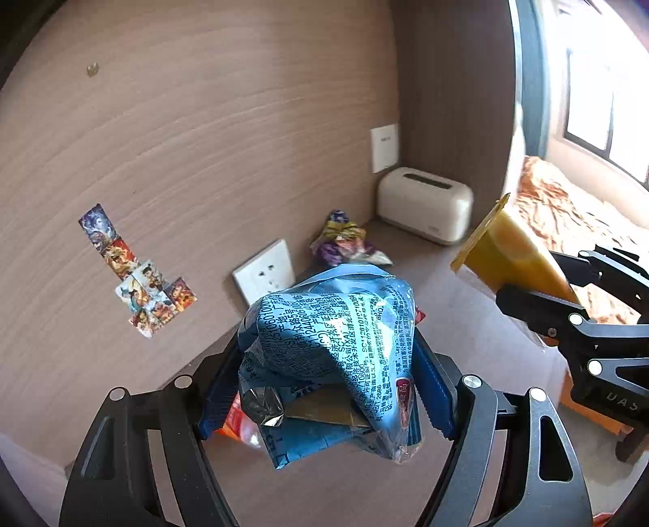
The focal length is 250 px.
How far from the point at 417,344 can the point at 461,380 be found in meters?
0.03

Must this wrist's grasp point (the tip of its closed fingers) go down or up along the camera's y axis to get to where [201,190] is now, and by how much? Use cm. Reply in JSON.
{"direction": "up", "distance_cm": 11.7}

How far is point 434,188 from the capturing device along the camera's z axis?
0.39m

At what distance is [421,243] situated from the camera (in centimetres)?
42.5

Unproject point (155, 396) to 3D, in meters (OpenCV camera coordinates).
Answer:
(-0.059, 0.043, 0.064)

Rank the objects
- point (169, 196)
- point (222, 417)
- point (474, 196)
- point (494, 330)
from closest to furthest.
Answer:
point (222, 417)
point (169, 196)
point (494, 330)
point (474, 196)

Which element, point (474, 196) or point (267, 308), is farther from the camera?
point (474, 196)

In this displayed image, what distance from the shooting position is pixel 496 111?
274 millimetres

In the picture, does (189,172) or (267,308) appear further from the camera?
(189,172)

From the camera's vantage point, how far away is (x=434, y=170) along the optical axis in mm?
437

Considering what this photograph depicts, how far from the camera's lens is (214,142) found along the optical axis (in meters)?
0.21

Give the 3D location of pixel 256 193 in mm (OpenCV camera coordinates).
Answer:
(-80, -92, 275)

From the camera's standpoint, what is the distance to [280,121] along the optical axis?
0.25 metres

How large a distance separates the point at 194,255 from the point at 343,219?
23.4cm

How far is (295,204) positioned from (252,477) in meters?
0.34

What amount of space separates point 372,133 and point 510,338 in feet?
1.27

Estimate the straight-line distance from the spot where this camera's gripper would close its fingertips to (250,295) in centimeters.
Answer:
21.9

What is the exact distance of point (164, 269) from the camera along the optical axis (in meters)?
0.23

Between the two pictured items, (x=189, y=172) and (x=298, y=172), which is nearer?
(x=189, y=172)

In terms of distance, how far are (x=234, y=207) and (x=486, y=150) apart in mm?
419

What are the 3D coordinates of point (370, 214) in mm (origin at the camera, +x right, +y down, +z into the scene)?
(91, -113, 478)

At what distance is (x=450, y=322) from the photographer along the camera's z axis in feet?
0.99

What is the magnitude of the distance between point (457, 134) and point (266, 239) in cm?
38.0

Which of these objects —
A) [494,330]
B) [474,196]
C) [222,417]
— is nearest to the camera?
[222,417]

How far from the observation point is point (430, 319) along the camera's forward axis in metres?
0.31

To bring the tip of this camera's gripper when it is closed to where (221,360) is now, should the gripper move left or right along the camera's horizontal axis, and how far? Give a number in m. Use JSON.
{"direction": "left", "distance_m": 0.038}

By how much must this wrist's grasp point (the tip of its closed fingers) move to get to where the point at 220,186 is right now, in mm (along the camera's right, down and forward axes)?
(-110, -125, 107)
